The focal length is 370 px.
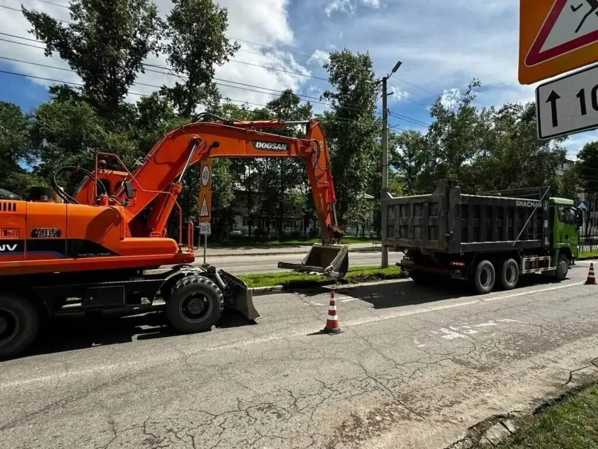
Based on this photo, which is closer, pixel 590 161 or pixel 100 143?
pixel 100 143

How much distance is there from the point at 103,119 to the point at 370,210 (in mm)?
26184

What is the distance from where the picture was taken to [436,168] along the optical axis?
38267 millimetres

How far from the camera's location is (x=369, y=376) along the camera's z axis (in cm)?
439

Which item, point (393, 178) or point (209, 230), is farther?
point (393, 178)

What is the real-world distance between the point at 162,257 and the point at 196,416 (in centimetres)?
325

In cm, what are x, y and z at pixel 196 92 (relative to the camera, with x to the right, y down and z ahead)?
(-748, -962, 2685)

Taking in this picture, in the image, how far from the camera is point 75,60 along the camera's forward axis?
24.4m

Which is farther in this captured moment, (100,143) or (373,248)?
(373,248)

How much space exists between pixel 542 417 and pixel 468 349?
211 centimetres

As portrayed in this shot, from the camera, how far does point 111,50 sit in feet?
79.1

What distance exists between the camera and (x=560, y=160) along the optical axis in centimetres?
3257

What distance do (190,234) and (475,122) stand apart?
120 feet

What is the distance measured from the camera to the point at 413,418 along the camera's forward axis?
3466mm

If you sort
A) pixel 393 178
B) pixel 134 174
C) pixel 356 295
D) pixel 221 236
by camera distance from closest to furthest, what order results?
pixel 134 174
pixel 356 295
pixel 221 236
pixel 393 178

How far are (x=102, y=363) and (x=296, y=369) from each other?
8.28ft

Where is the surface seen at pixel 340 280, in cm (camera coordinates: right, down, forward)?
(125, 166, 1105)

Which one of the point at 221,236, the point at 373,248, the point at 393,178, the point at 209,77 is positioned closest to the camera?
the point at 209,77

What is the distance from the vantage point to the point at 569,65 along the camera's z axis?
7.79 feet

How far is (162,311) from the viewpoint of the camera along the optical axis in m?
7.26

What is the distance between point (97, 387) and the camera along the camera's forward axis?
4096 mm

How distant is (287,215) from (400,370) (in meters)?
39.1

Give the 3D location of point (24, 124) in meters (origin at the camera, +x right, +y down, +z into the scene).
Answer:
(-23.26, -8.49, 31.32)
